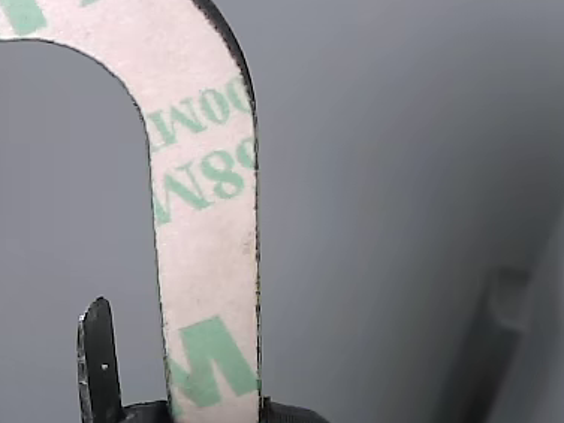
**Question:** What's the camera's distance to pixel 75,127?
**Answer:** The depth is 22.8cm.

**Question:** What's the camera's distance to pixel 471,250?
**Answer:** The depth is 21.5cm.

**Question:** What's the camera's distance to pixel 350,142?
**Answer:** The depth is 21.1cm.

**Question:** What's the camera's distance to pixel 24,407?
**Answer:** The depth is 28.2cm.

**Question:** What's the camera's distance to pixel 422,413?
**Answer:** The depth is 23.8cm.

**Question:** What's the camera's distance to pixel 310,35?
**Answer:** The depth is 20.4cm.

